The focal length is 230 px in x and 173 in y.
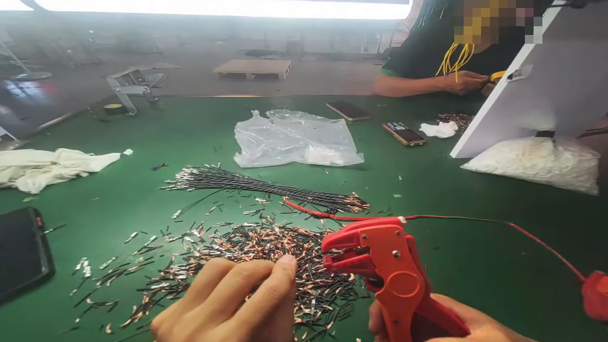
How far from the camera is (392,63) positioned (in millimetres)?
782

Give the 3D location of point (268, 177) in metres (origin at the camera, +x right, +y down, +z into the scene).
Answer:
(-0.065, 0.016, 0.431)

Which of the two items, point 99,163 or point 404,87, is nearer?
point 99,163

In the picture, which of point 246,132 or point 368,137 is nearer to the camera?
point 246,132

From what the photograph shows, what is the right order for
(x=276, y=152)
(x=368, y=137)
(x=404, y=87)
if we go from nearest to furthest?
(x=276, y=152) < (x=368, y=137) < (x=404, y=87)

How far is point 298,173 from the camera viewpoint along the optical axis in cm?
44.1

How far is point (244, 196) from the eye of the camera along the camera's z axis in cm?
38.6

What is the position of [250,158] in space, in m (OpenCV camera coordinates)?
(-0.103, -0.033, 0.447)

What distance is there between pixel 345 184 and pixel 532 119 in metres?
0.361

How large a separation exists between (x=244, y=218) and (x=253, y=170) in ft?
0.475

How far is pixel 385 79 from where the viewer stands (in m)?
0.791

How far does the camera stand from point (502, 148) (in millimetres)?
402

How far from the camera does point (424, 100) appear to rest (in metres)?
0.749

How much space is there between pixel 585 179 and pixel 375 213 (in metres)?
0.365

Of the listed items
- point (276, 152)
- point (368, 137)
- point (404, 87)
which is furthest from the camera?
point (404, 87)

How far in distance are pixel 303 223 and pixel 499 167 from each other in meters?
0.377

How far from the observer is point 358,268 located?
0.577ft

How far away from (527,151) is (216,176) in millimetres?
547

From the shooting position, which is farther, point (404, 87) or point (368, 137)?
point (404, 87)

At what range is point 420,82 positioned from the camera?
70.6 cm

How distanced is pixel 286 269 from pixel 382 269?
0.072 meters

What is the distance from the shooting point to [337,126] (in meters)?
0.569

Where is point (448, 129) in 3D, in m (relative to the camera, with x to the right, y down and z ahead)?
(0.357, -0.137, 0.546)
